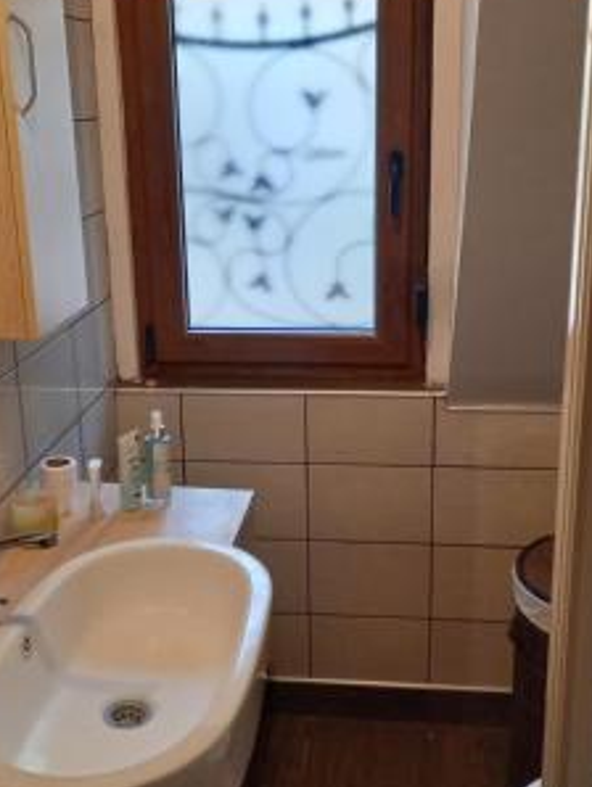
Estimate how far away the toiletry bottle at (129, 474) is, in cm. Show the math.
Endpoints: (130, 430), (134, 509)
Actual size ≈ 15.8 cm
Size in the image = sqrt((134 - 130)^2 + (509 - 430)^2) = 79 px
Focal length ≈ 960 px
Distance = focal length * actual size / size in the image = 960 * 15.8 / 79 = 192.0 cm
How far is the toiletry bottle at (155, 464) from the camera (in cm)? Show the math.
Endpoints: (157, 408), (157, 508)
Actual size ≈ 20.3 cm
Size in the image = 508 - 408 = 100 px
Distance = focal length * actual size / size in the image = 960 * 20.3 / 100 = 194.9 cm
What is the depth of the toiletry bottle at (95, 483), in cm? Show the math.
Endpoints: (94, 456), (94, 517)
Actual size ≈ 12.1 cm
Size in the image = 517 - 456 = 61 px
Distance = focal length * actual size / size in the image = 960 * 12.1 / 61 = 190.4 cm
